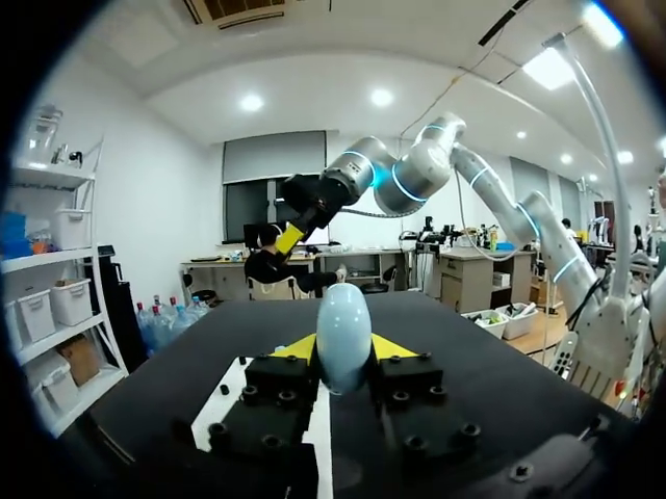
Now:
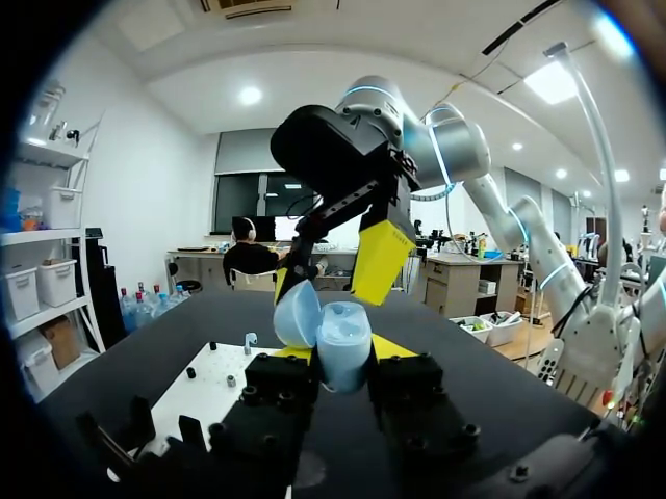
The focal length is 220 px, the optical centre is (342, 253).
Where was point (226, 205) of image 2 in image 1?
[236, 213]
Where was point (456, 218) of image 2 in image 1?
[467, 211]
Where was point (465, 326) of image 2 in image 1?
[481, 321]
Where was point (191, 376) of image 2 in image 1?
[225, 393]
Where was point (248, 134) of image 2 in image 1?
[252, 141]
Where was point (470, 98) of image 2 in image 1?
[471, 90]
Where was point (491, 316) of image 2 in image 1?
[507, 308]
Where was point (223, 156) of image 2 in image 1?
[229, 165]
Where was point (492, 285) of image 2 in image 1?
[506, 277]
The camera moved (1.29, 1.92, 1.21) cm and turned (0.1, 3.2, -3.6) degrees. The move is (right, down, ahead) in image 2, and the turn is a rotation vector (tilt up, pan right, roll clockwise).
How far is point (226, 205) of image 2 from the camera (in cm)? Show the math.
Match in image 1: (236, 213)
Lens distortion: too large to triangulate
Estimated depth ~ 289.6 cm
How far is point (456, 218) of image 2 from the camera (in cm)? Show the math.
Match in image 1: (467, 211)
Lens distortion: too large to triangulate
Estimated depth ~ 298.8 cm
